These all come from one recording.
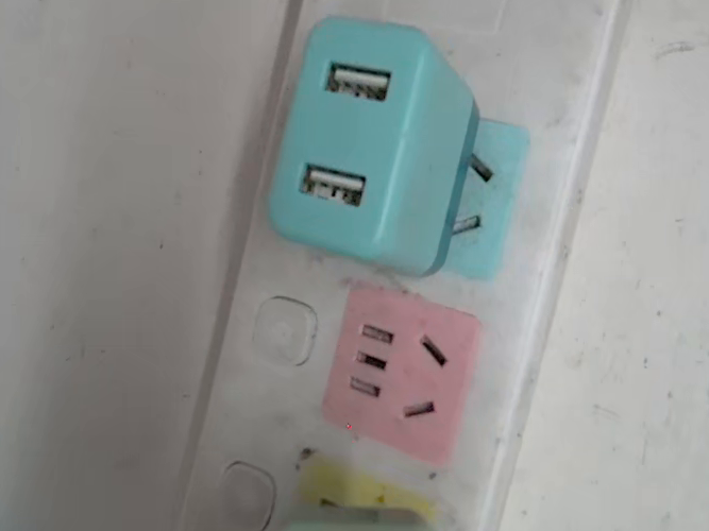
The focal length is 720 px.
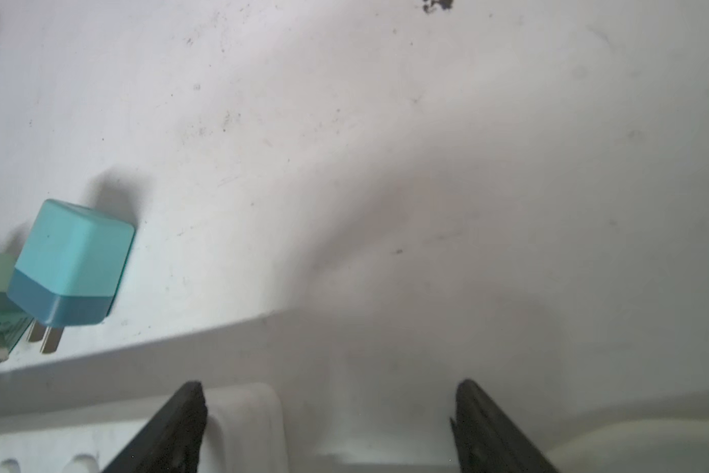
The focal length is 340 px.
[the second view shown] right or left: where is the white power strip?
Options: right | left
left
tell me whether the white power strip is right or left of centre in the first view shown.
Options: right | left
right
